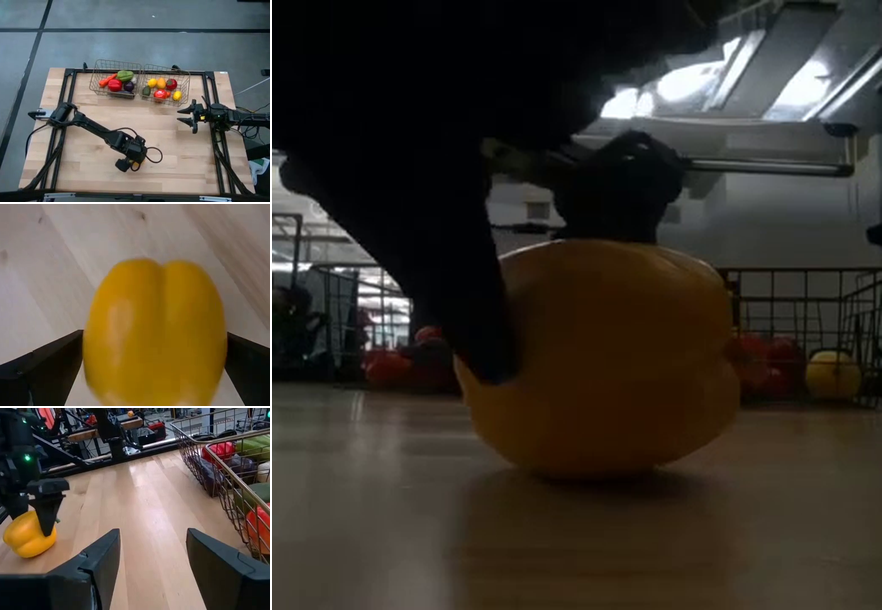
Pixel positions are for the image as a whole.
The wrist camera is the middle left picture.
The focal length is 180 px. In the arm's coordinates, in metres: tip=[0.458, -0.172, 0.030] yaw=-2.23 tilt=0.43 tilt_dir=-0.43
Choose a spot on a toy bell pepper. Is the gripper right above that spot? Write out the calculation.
Toy bell pepper: pixel (155, 330)
Going straight down, the gripper lands at: (153, 338)
Offset right in the picture ≈ 0.001 m
Offset up in the picture ≈ 0.007 m
Picture right, in the arm's axes = (cos(yaw), sin(yaw)) = (cos(-2.23), sin(-2.23)) = (-0.612, -0.790)
Picture up, in the arm's axes = (-sin(yaw), cos(yaw)) = (0.790, -0.612)
Move = offset right × picture right + offset up × picture up = 0.001 × (-0.612, -0.790) + 0.007 × (0.790, -0.612) = (0.005, -0.005) m
Goal = tip + move = (0.458, -0.172) + (0.005, -0.005) = (0.463, -0.177) m
Distance to move = √(0.005² + (-0.005)²) = 0.007 m
Lined up (within 0.02 m)? 0.007 < 0.02, so yes
